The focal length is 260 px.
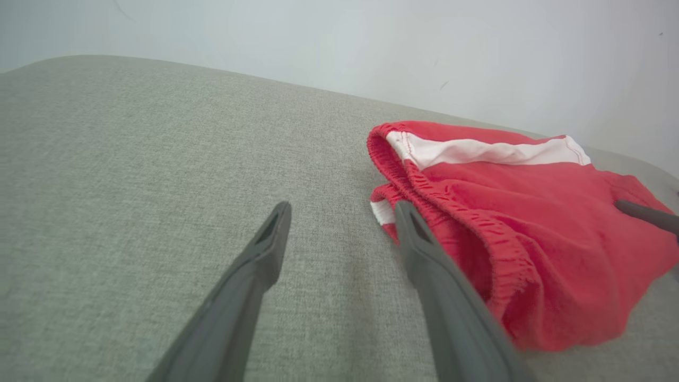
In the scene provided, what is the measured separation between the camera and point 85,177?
5.91 inches

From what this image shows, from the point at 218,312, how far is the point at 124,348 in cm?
7.5

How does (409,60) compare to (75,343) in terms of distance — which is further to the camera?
(409,60)

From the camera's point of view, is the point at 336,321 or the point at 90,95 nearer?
the point at 336,321

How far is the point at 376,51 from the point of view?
18.71 inches

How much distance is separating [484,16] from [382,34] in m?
0.18

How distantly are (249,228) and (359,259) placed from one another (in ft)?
0.21

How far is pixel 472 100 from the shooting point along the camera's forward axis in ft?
1.75

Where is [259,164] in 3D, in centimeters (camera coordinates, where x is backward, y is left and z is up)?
(-18.5, 5.8, 2.8)

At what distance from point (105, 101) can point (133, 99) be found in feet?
0.07

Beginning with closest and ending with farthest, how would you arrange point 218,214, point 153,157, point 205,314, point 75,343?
point 205,314 → point 75,343 → point 218,214 → point 153,157

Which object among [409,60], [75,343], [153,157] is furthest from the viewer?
[409,60]

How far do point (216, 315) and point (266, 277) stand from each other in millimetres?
22

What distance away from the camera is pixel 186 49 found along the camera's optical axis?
1.514ft

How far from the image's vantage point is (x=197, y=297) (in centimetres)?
11.7

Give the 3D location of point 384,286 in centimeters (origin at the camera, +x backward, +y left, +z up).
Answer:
(-13.9, -2.4, -4.5)

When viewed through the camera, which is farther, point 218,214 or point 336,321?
point 218,214

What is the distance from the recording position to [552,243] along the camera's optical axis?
122mm

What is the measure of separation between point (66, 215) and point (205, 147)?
0.09 m

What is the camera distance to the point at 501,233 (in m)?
0.11

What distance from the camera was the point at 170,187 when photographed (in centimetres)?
15.5

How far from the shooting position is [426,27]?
1.479 ft

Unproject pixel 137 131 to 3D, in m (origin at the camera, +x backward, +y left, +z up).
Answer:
(-0.188, 0.153, 0.053)
